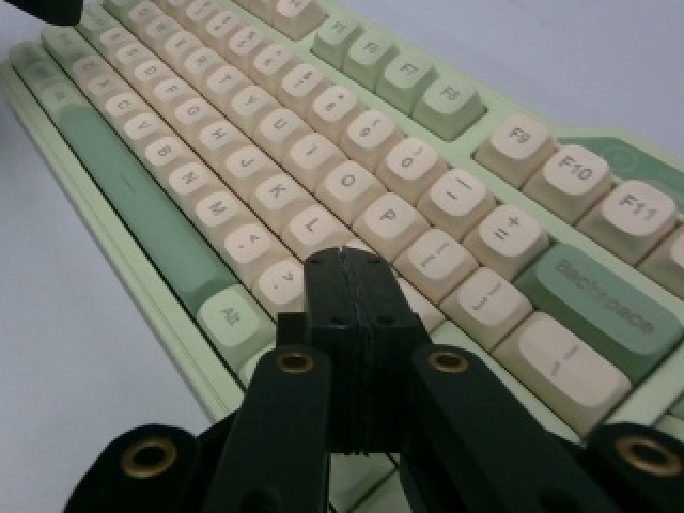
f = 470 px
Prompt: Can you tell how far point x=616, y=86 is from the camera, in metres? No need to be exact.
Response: ~0.21 metres.

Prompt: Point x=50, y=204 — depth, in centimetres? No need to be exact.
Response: ~20 centimetres.

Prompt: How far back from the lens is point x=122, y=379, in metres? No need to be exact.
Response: ~0.15 metres.

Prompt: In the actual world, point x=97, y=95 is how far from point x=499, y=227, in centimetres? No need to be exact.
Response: ~17 centimetres.

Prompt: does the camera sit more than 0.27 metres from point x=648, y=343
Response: No.

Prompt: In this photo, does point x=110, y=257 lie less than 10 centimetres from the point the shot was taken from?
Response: No.

